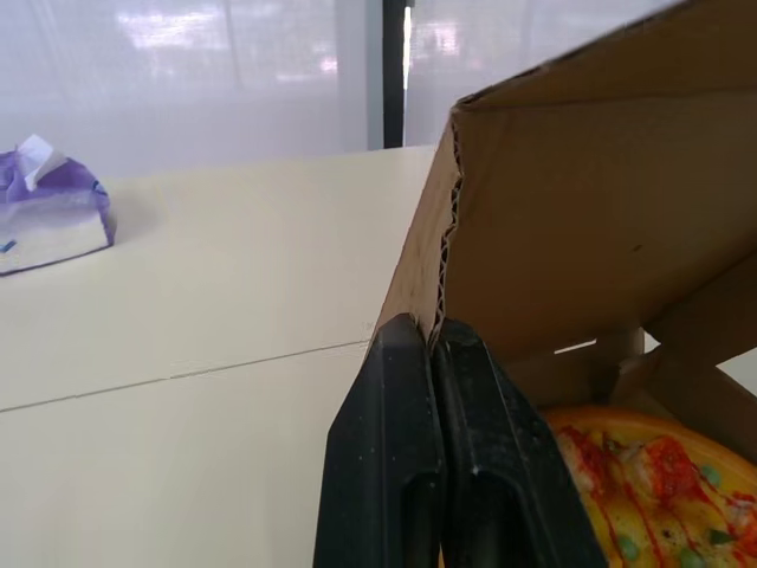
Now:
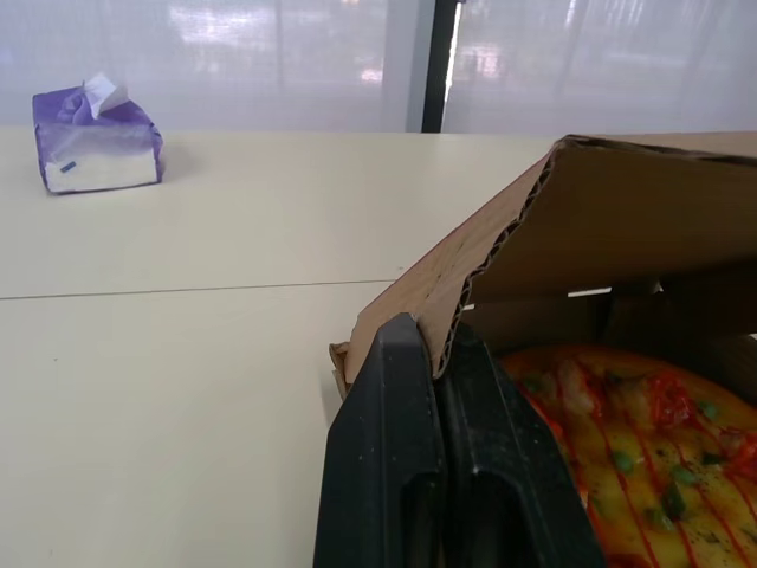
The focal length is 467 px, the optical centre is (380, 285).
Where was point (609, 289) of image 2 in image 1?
[594, 341]
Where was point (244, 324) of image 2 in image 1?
[218, 422]
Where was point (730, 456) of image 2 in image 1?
[738, 534]
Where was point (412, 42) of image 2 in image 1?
[362, 35]
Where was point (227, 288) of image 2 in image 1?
[197, 375]
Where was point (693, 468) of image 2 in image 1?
[701, 549]
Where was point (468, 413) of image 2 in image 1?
on the gripper
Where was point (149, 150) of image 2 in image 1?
[96, 215]
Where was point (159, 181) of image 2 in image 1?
[110, 244]
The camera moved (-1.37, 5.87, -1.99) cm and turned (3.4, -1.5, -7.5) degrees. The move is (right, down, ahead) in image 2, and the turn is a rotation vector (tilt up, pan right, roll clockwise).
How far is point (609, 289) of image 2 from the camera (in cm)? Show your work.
In image 1: (594, 341)
Lens distortion: small
Corrected for the turn = (594, 341) rotated by (-3.4, 1.5, 7.5) degrees = (600, 399)
Shift in y = 399 - 289 = 110 px
Pixels from centre = 399 - 285 = 114 px
Depth = (focal length * move down - pixels from centre * move ahead) / shift = (467 * 5.87 - 114 * (-1.99)) / 110 = (2741.29 - (-226.86)) / 110 = 2968.15 / 110 = 27.0 cm
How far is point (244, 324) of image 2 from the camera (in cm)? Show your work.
In image 1: (218, 422)
Lens distortion: small
Corrected for the turn = (218, 422) rotated by (-3.4, 1.5, 7.5) degrees = (210, 429)
Shift in y = 429 - 324 = 105 px
Pixels from centre = 429 - 285 = 144 px
Depth = (focal length * move down - pixels from centre * move ahead) / shift = (467 * 5.87 - 144 * (-1.99)) / 105 = (2741.29 - (-286.56)) / 105 = 3027.85 / 105 = 28.8 cm
